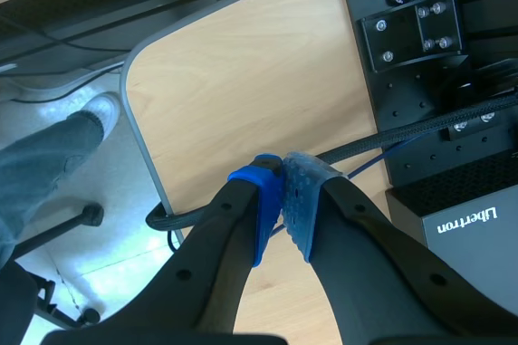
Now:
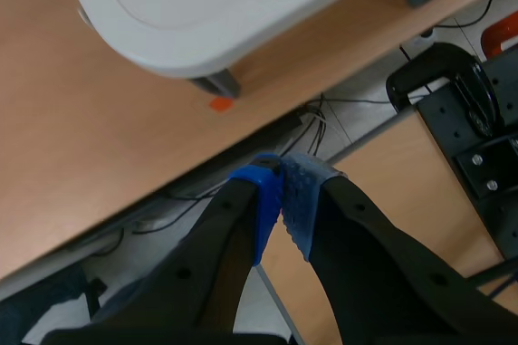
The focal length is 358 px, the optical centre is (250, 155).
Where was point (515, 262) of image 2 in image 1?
[386, 135]
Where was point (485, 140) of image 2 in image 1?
[394, 6]
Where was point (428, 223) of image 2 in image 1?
[318, 89]
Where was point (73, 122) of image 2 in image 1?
out of view
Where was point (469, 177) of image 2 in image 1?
[369, 45]
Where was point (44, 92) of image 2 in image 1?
out of view
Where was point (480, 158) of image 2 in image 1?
[384, 24]
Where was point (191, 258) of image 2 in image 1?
on the gripper
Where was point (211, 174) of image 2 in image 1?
[97, 16]
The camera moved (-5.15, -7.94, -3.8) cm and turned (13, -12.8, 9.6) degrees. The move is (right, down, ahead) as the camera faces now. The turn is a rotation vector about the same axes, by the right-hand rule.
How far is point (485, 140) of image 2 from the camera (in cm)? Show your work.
Match in image 1: (394, 6)
Lens distortion: small
Without the rotation = (394, 6) rotated by (-13, 12.8, -9.6) degrees = (459, 54)
Shift in y = 54 − 140 = -86 px
Pixels from centre = 54 − 155 = -101 px
Depth = (focal length × move down − pixels from centre × move ahead) ÷ shift = (358 × (-7.94) − (-101) × (-3.8)) ÷ (-86) = (-2842.52 − 383.8) ÷ (-86) = -3226.32 ÷ (-86) = 37.5 cm
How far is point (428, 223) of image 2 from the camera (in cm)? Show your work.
Match in image 1: (318, 89)
Lens distortion: small
Without the rotation = (318, 89) rotated by (-13, 12.8, -9.6) degrees = (398, 151)
Shift in y = 151 − 223 = -72 px
Pixels from centre = 151 − 155 = -4 px
Depth = (focal length × move down − pixels from centre × move ahead) ÷ shift = (358 × (-7.94) − (-4) × (-3.8)) ÷ (-72) = (-2842.52 − 15.2) ÷ (-72) = -2857.72 ÷ (-72) = 39.7 cm
